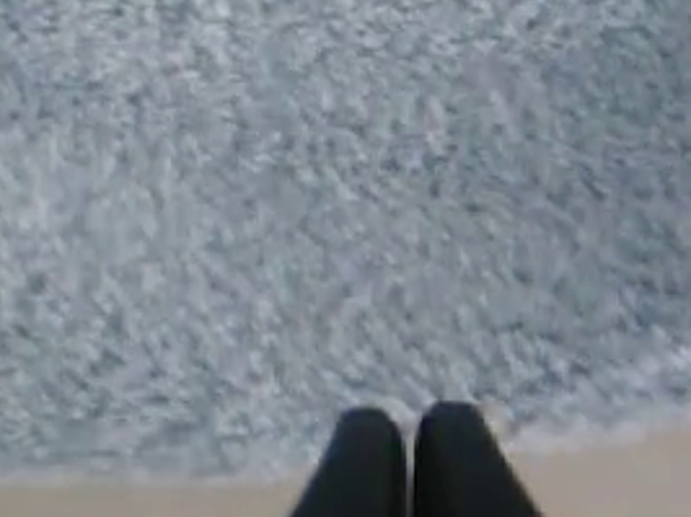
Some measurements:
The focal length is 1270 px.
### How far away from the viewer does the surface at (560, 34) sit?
~7.1 inches.

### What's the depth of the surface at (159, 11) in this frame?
~7.4 inches.

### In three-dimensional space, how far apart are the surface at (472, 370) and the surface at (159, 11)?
~2.8 inches.

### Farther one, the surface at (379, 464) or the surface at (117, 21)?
The surface at (117, 21).

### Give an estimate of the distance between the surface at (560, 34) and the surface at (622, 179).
~0.9 inches.

